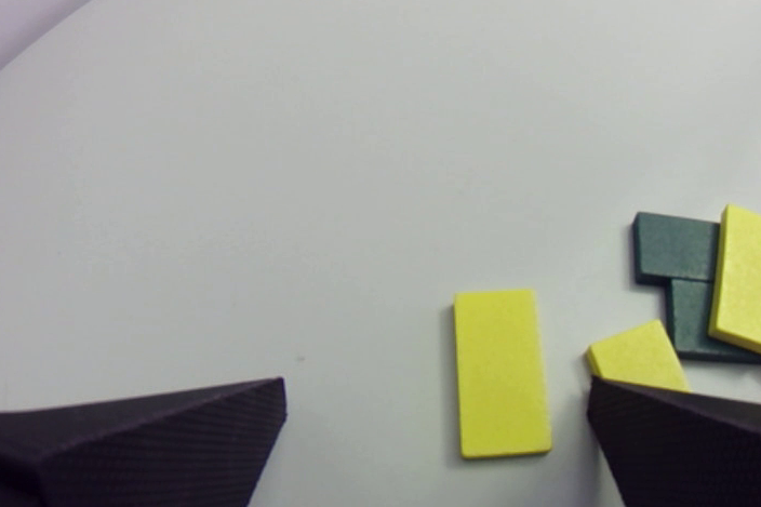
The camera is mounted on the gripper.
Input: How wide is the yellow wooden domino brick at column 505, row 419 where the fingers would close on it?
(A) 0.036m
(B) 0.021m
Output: (B)
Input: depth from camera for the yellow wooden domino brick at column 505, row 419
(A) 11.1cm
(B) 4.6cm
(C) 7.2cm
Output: (A)
